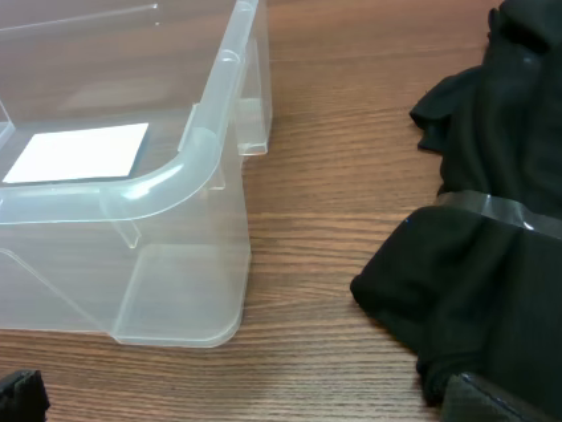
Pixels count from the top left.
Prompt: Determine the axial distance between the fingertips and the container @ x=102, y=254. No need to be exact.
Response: Close to 0.09 m.

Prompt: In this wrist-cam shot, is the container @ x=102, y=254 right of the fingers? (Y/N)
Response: N

